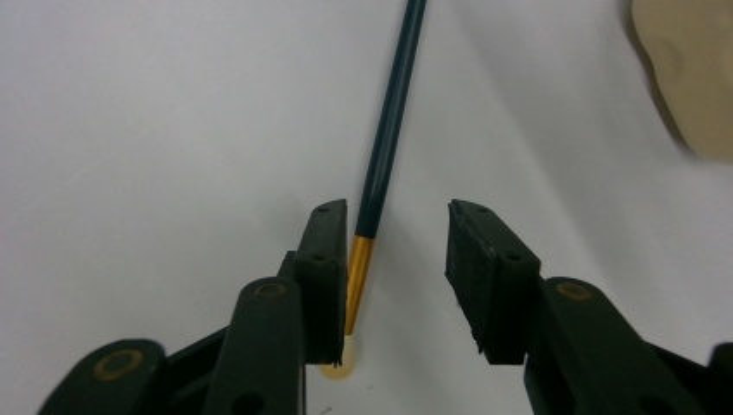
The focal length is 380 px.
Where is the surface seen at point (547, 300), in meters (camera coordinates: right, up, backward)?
(0.032, -0.016, -0.065)

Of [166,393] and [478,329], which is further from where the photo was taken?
[478,329]

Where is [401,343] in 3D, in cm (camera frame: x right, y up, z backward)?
(1.4, -5.1, -13.9)

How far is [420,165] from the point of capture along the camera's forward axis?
0.132 meters

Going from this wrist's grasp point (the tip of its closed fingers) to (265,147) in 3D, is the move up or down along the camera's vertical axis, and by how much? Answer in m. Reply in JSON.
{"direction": "up", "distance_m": 0.026}

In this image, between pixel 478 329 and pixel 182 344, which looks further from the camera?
pixel 182 344

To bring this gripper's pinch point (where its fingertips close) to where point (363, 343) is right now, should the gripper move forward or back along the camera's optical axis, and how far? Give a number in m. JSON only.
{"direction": "forward", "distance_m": 0.025}

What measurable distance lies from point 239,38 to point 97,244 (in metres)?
0.082

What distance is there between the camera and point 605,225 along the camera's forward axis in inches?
5.63

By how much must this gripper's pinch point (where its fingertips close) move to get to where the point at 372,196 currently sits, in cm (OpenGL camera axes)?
(-0.6, 1.0, -1.4)

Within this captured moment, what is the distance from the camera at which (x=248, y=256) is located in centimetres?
12.9

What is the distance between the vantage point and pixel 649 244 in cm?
14.6

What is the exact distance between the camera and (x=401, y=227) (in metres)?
0.134

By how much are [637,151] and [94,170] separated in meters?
0.191

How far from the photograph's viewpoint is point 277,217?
0.128m

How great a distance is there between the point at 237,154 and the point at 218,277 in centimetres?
4.2

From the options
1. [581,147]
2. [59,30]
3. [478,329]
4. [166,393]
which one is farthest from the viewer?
[581,147]

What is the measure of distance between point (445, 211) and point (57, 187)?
12.8 centimetres

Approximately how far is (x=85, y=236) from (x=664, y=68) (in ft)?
0.656

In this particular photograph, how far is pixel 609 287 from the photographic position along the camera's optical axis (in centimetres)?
14.6

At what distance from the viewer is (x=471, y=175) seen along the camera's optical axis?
13.5 centimetres

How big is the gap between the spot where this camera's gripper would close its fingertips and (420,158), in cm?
3.2

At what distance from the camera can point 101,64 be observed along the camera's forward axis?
0.116 m

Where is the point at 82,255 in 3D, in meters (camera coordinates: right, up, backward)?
(-0.093, -0.016, -0.123)

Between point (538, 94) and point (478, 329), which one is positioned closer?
point (478, 329)

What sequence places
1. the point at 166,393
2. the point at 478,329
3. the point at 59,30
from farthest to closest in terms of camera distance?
the point at 59,30 > the point at 478,329 > the point at 166,393

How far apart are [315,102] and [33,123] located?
0.088 meters
